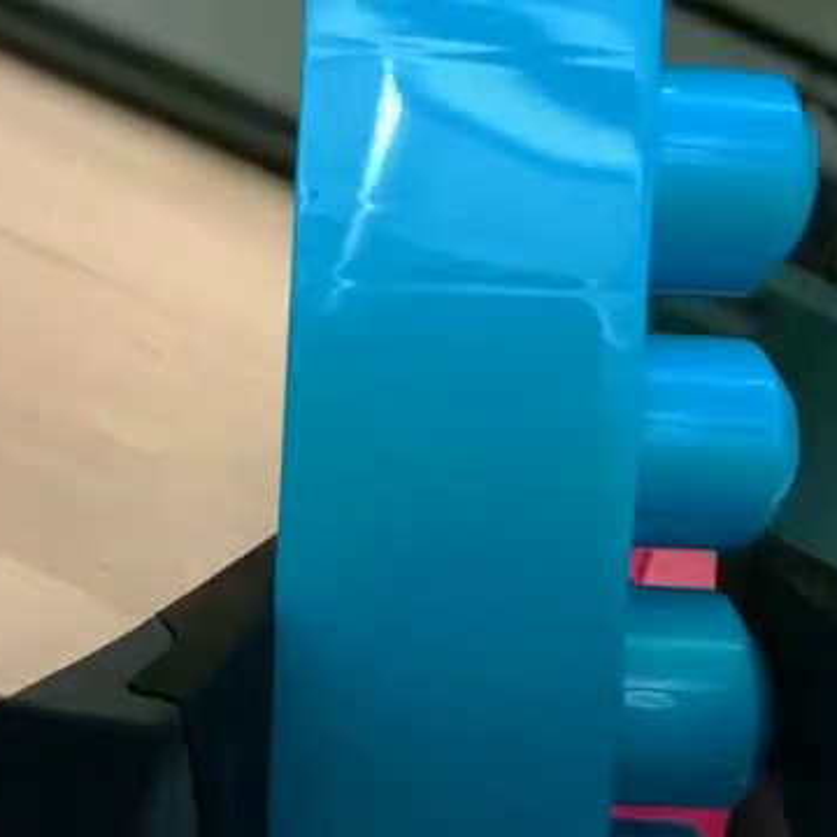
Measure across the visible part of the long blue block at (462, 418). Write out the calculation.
Real span: about 3.5 cm
Edge pixels: (286, 409), (637, 427)
Span in pixels = sqrt((637 - 286)^2 + (427 - 409)^2) = 351 px
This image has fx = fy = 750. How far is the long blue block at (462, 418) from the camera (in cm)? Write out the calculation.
Depth = focal length * real span / span in pixels = 750 * 3.5 / 351 = 7.5 cm
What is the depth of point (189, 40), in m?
0.295
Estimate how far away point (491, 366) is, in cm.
7.4
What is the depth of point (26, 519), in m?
0.242
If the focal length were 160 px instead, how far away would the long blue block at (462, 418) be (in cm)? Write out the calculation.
Depth = focal length * real span / span in pixels = 160 * 3.5 / 351 = 1.6 cm
